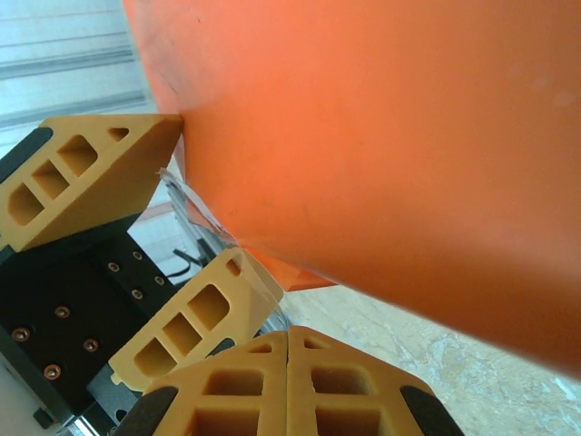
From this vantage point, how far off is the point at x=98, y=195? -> Approx. 11.8 centimeters.
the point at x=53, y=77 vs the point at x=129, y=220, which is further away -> The point at x=53, y=77.
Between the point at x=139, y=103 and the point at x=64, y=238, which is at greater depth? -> The point at x=139, y=103.
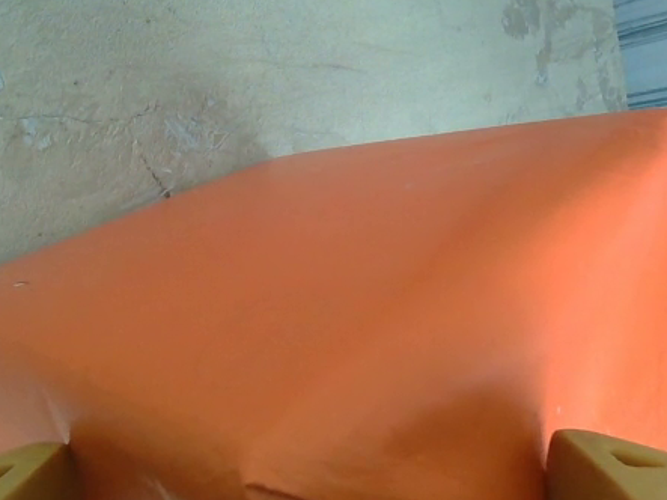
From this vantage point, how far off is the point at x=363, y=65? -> Approx. 29.5 centimeters.
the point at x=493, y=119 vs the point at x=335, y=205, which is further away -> The point at x=493, y=119.
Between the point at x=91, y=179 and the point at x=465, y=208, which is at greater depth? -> The point at x=91, y=179.
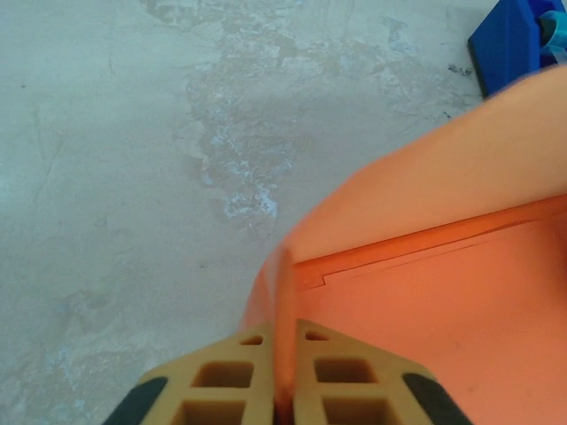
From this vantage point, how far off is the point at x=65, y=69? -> Approx. 30.0 centimeters.
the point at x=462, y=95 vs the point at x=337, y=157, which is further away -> The point at x=462, y=95.
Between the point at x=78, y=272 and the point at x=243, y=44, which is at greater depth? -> The point at x=243, y=44.
